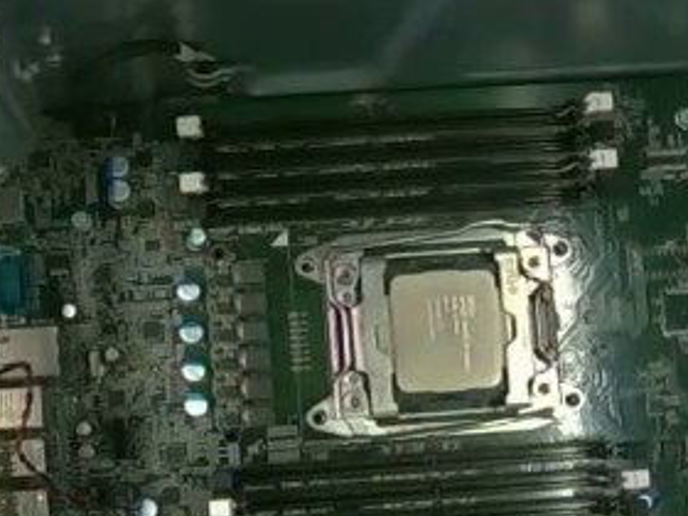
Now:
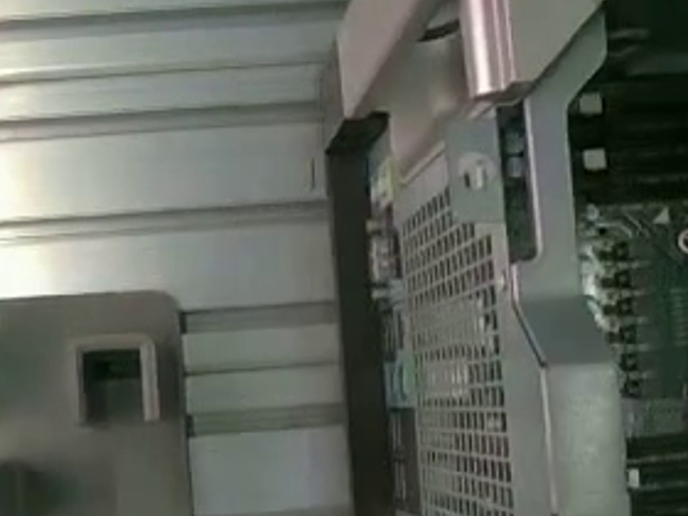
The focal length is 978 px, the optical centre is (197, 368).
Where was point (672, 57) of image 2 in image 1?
[283, 78]
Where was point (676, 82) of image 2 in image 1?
[298, 102]
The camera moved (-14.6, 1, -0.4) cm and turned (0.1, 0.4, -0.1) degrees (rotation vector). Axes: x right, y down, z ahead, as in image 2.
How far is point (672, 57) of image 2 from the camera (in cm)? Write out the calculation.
Match in image 1: (283, 78)
Lens distortion: small
With the camera's turn undone = (283, 78) rotated by (-0.1, -0.4, 0.1) degrees = (277, 80)
Parallax in x = 277 - 672 = -395 px
Pixels from centre = 277 - 197 = 80 px
Depth = (focal length * move right - pixels from centre * move ahead) / parallax = (978 * (-14.6) - 80 * (-0.4)) / (-395) = (-14278.8 - (-32)) / (-395) = -14246.8 / (-395) = 36.1 cm
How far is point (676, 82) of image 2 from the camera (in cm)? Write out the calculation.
Match in image 1: (298, 102)
Lens distortion: small
With the camera's turn undone = (298, 102) rotated by (-0.1, -0.4, 0.1) degrees = (292, 104)
Parallax in x = 292 - 676 = -384 px
Pixels from centre = 292 - 197 = 95 px
Depth = (focal length * move right - pixels from centre * move ahead) / parallax = (978 * (-14.6) - 95 * (-0.4)) / (-384) = (-14278.8 - (-38)) / (-384) = -14240.8 / (-384) = 37.1 cm
